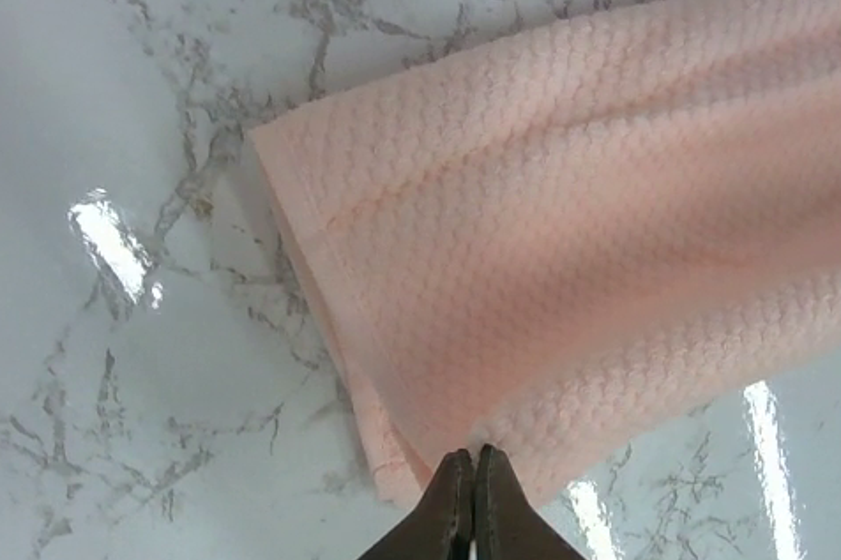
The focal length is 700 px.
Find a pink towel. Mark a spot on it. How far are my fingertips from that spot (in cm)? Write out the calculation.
Where the fingertips would meet: at (474, 467), depth ~ 14.9 cm
Pink towel: at (571, 228), depth ~ 20.2 cm
Forward = object depth - fingertip depth = 20.2 - 14.9 = 5.3 cm
Right of the fingertips ~ 2.8 cm
Down from the fingertips ~ -6.3 cm
Total distance = sqrt(forward**2 + right**2 + down**2) = sqrt(5.3**2 + 2.8**2 + (-6.3)**2) = 8.7 cm
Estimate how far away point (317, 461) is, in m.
0.21
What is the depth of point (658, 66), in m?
0.19
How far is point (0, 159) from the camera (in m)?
0.16
